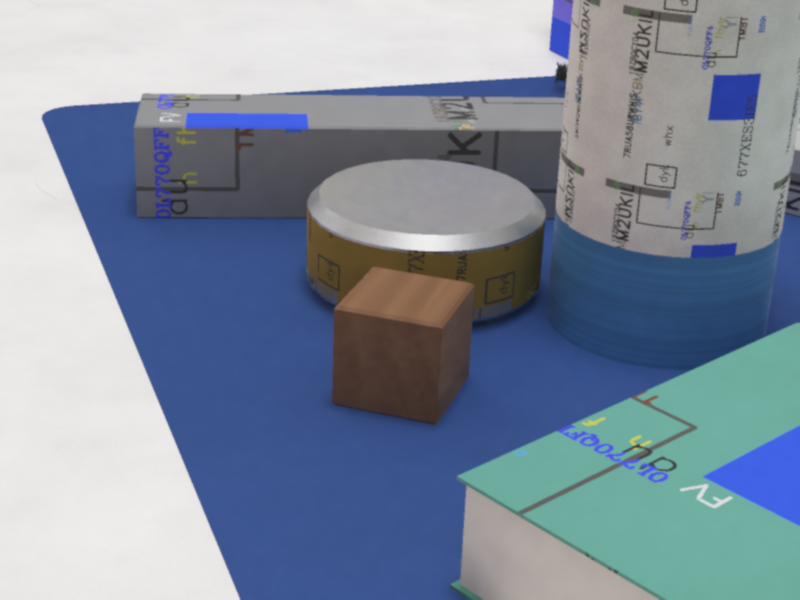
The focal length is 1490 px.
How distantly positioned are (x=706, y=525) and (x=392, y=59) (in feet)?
1.716

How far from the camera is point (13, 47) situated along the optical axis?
2.690 ft

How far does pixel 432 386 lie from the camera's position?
44.2 cm

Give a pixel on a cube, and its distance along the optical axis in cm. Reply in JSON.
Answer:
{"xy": [402, 344], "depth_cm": 44.0}

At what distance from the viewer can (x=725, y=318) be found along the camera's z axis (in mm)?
484

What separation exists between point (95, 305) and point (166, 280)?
31 mm

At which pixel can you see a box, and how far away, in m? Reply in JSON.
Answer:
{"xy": [322, 140], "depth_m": 0.586}

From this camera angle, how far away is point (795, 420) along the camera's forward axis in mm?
391

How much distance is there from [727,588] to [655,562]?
17 millimetres

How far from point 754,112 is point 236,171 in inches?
8.59

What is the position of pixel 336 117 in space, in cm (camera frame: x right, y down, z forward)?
(-2.5, -7.3, 59.5)

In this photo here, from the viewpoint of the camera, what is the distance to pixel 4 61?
0.794m

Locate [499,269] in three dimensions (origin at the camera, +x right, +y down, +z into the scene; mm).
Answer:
(34, -10, 503)

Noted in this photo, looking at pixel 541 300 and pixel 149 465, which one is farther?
pixel 541 300

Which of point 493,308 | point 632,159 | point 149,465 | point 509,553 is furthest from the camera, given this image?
point 493,308

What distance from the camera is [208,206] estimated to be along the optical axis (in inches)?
23.34

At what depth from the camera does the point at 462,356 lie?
46.4 cm

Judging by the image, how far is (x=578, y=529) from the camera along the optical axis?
0.340 metres

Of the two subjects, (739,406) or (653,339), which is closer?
(739,406)
